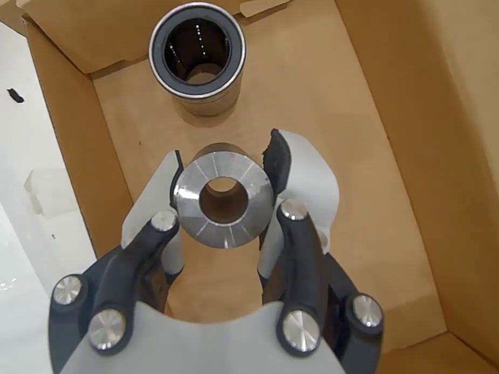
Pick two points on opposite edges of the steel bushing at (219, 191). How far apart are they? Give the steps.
Actual size: about 4.0 cm
Edges: (203, 154), (244, 244)
Size in pixels = sqrt((244 - 203)^2 + (244 - 154)^2) = 99 px
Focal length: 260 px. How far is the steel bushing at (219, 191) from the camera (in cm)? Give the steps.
Depth = focal length * actual size / size in pixels = 260 * 4.0 / 99 = 10.5 cm
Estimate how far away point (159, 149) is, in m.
0.20
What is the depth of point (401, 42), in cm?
13.6
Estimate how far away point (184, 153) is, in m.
0.20
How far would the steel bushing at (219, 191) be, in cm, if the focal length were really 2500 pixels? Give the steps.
Depth = focal length * actual size / size in pixels = 2500 * 4.0 / 99 = 101.0 cm
